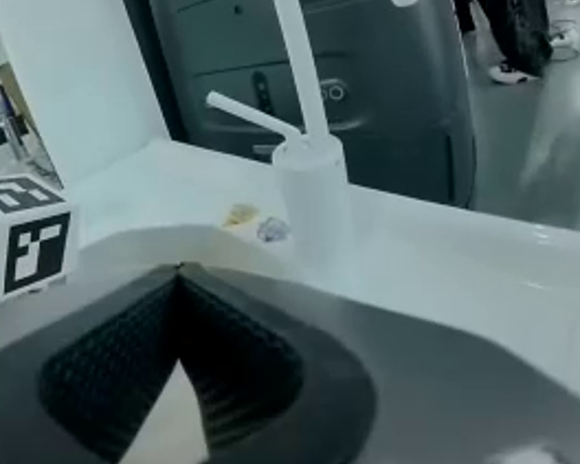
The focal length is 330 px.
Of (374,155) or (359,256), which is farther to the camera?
(374,155)

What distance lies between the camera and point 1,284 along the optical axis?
163mm

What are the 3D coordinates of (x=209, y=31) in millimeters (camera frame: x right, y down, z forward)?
(-124, -335, 485)

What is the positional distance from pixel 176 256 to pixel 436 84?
0.42 meters

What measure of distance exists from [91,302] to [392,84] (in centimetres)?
47.8

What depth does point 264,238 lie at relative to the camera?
1.189ft

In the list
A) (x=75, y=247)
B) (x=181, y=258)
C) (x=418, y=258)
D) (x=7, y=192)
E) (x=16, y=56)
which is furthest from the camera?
(x=16, y=56)

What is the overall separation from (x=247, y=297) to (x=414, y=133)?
475 mm

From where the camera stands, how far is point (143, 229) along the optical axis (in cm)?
38.6

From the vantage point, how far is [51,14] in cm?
40.1

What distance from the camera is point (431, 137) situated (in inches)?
19.89

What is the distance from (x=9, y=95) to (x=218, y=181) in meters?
1.48

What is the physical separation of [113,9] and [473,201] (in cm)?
78.8

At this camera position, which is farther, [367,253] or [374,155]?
[374,155]

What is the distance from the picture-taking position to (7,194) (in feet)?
0.54

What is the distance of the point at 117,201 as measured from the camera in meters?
0.46

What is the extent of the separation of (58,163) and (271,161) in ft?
1.54

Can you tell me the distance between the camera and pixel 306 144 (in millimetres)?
255

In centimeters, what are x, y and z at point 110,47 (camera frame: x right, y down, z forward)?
(-33.0, -33.5, 49.4)

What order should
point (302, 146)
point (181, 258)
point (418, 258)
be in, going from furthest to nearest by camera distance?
point (181, 258) > point (418, 258) > point (302, 146)

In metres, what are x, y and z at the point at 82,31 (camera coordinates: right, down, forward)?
(-0.374, -0.351, 0.449)

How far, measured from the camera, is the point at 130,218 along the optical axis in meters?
0.43

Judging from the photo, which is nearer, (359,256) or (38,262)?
(38,262)
